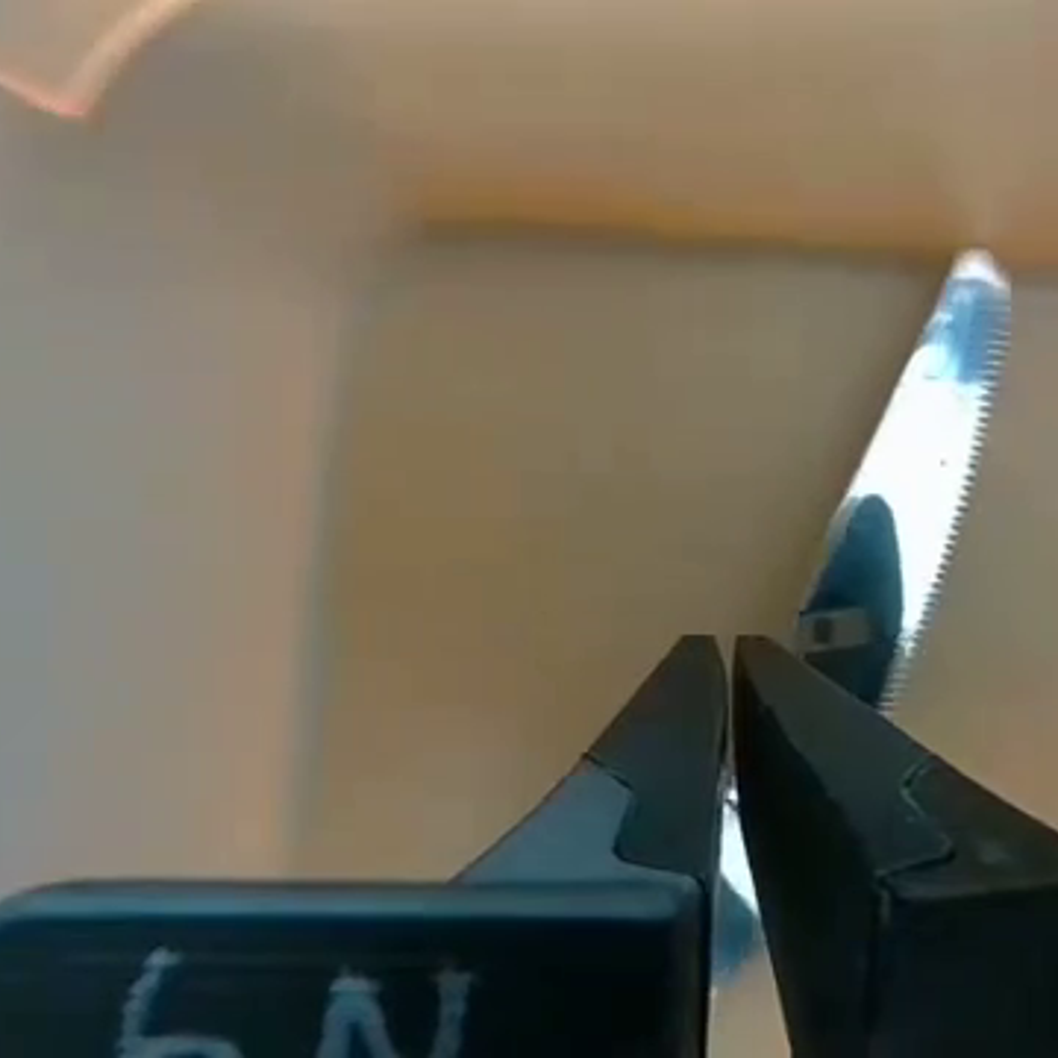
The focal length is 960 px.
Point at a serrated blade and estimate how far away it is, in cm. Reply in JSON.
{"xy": [889, 545], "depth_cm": 11.8}
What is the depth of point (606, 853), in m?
0.061
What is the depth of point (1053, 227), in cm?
11.7
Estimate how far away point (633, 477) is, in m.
0.120
